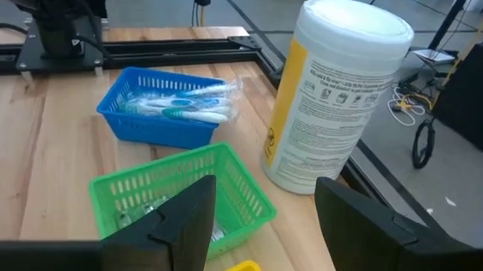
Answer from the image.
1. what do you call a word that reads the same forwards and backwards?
a palindrome
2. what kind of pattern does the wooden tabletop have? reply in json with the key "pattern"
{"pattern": "wood grain"}
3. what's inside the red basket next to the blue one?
the basket next to the blue one is green, not red, and it has some clear, shiny stuff in it.
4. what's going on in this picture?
a dark gripper hovers over a wooden table holding two small plastic baskets and a tall canister, with some cables on the floor behind.
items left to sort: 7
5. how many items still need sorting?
there are 7 items left to sort.
6. left or right to line up w/ the blue bin at pixel [157, 111]?
left
